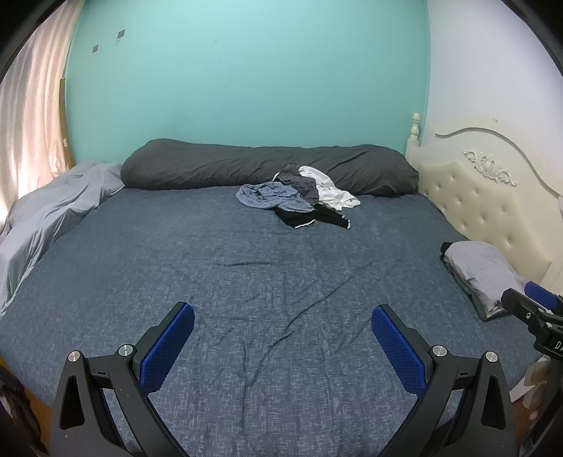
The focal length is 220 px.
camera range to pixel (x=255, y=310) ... 20.1 inches
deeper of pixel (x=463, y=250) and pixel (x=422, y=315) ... Pixel (x=463, y=250)
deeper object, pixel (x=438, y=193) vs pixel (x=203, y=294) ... Pixel (x=438, y=193)
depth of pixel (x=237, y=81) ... 41.5 inches
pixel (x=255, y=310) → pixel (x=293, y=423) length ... 11.3 inches
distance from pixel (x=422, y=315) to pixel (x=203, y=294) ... 24.0 inches
